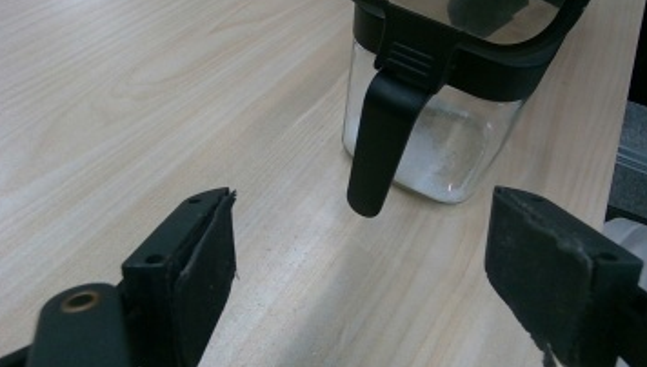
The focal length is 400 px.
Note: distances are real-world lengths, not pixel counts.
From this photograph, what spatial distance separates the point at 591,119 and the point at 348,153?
0.157 metres

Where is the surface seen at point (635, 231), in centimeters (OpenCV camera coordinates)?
(24.3, 3.8, 30.1)

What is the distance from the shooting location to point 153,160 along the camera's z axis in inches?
7.86

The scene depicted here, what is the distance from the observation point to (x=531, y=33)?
102 mm

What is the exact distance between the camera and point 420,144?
6.54 inches

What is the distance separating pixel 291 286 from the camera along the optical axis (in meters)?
0.162

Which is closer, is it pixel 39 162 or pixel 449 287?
pixel 449 287

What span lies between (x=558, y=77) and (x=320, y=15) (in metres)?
0.174

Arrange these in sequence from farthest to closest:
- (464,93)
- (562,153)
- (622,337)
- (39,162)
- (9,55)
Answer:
(9,55)
(562,153)
(39,162)
(464,93)
(622,337)

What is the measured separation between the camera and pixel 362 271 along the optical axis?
168 mm

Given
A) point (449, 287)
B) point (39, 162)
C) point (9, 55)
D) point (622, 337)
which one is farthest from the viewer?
point (9, 55)

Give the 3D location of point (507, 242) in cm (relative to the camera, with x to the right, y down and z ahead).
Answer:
(4.2, 1.4, 8.9)

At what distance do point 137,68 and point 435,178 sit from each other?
192 mm

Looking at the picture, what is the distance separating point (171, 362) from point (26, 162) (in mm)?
178

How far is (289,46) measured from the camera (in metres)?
0.268

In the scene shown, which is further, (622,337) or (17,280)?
(17,280)

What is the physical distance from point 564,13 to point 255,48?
8.04 inches

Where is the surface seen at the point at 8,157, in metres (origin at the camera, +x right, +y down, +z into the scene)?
(-0.155, -0.013, 0.196)

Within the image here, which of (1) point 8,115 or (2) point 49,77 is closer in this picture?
(1) point 8,115

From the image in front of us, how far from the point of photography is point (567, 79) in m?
0.264

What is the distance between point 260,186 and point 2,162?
0.414 ft

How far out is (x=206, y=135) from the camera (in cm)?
21.3

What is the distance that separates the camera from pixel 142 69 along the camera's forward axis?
0.244 metres
